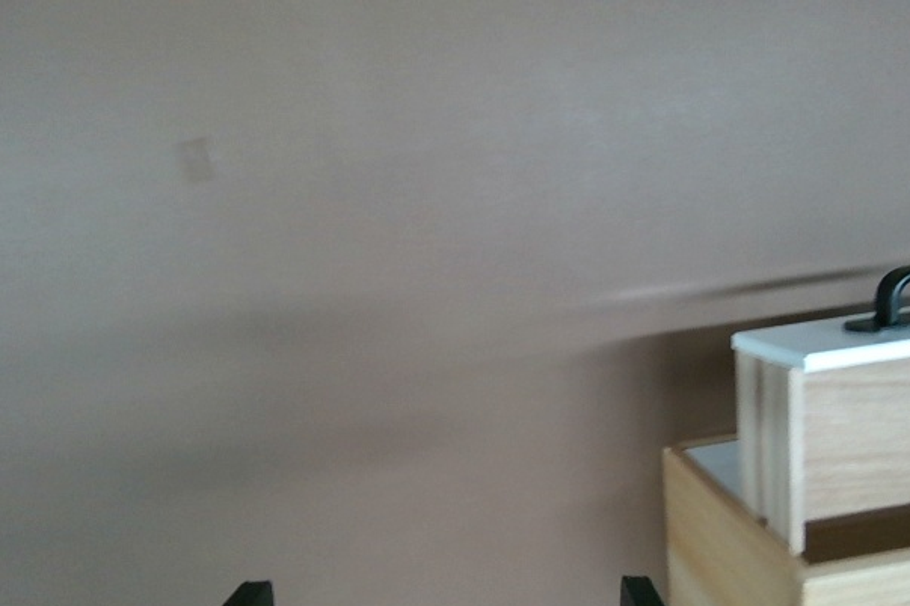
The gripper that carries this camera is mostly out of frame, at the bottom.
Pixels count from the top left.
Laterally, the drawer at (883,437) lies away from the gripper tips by 28.9 cm to the right.
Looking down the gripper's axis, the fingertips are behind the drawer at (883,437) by 24.5 cm.
